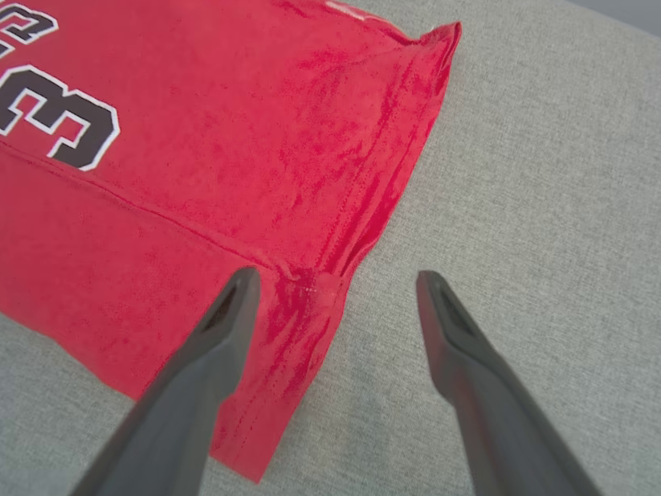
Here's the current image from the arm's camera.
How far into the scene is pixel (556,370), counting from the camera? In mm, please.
Somewhere near 197 mm.

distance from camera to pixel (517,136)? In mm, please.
It's about 233 mm away.

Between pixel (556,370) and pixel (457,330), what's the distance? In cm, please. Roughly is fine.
My estimate is 15 cm.

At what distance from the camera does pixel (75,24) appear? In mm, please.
230 mm from the camera.

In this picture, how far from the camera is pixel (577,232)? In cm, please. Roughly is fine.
22 cm, roughly.

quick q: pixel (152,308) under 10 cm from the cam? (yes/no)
No.

